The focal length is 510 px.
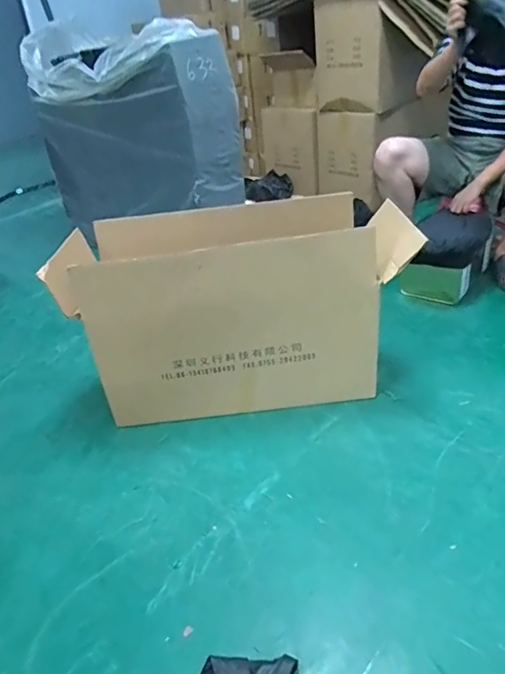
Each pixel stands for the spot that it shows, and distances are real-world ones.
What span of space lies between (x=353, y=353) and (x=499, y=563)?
0.607 metres

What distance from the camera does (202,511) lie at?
4.070 feet

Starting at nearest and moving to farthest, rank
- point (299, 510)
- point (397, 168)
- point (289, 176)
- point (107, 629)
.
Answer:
point (107, 629) < point (299, 510) < point (397, 168) < point (289, 176)

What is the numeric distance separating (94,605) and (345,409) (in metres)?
0.824

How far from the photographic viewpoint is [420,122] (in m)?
2.362

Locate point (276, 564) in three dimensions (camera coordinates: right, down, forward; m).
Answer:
(0.052, 0.493, 1.098)

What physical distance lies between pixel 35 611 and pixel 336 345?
0.950 m

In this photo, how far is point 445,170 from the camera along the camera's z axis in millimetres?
2064

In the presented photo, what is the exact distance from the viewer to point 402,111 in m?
2.361

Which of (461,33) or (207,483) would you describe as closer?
(207,483)

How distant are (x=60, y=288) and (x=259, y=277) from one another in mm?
507

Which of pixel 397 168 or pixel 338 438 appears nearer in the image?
pixel 338 438

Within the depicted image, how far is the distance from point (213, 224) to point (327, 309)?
17.26 inches

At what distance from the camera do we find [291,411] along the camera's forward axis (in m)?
1.513

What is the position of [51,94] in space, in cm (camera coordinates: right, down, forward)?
(-86.7, -104.6, 218.6)

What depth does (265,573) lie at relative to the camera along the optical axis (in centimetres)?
108.6

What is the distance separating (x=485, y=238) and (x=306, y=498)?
4.202 ft

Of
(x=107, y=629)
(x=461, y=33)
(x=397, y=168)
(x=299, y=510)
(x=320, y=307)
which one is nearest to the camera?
(x=107, y=629)

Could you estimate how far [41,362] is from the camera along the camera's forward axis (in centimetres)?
183.8

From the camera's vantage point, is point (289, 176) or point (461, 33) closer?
point (461, 33)

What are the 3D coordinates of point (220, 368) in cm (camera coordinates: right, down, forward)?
(-9.1, 8.9, 142.4)

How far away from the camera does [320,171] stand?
103.88 inches

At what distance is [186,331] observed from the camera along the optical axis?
4.490ft
